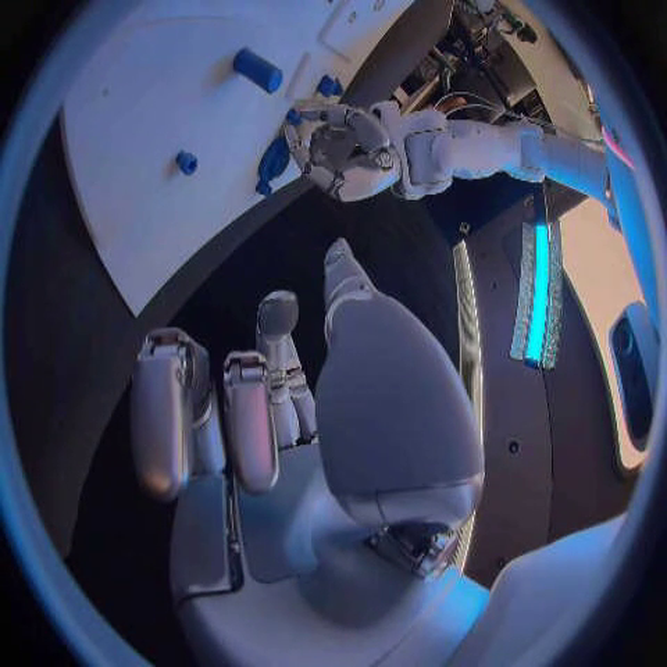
depth to the spot at pixel (199, 160) = 5 inches.
the spot at pixel (242, 191) camera distance = 9 inches.
distance between the spot at pixel (277, 160) and the spot at pixel (234, 177) = 3 inches.
viewer distance to the spot at pixel (277, 160) = 9 inches.
the spot at pixel (284, 153) distance to camera = 9 inches.
estimated depth of the spot at pixel (234, 177) = 7 inches.
measured depth of the spot at pixel (207, 145) = 4 inches.
